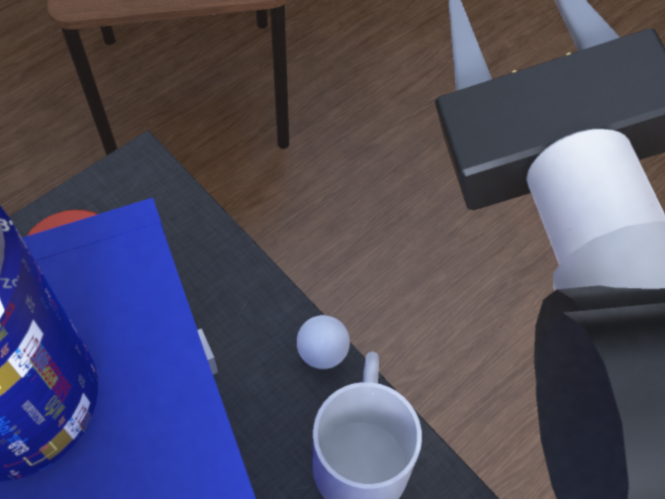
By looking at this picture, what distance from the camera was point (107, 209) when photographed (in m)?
0.75

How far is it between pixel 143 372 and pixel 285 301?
1.104ft

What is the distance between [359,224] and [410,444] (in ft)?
3.97

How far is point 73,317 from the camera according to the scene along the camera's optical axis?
1.264ft

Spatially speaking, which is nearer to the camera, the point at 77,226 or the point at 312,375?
the point at 77,226

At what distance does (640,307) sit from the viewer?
13.61 inches

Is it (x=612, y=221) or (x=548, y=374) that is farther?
(x=612, y=221)

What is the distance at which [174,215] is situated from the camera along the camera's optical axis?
0.75 metres

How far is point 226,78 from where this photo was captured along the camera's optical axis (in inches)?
78.43

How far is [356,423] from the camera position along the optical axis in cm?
65.0

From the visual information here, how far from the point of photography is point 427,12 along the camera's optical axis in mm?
2119

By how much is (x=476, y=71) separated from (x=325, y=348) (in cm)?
24.3

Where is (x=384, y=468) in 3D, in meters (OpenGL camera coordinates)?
(0.040, -0.168, -0.632)

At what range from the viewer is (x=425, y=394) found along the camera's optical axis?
63.21 inches

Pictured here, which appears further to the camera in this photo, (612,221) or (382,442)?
(382,442)

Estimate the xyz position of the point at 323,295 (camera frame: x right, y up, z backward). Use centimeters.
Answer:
(-2.0, -9.5, -170.7)

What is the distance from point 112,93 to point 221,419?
1.73 m
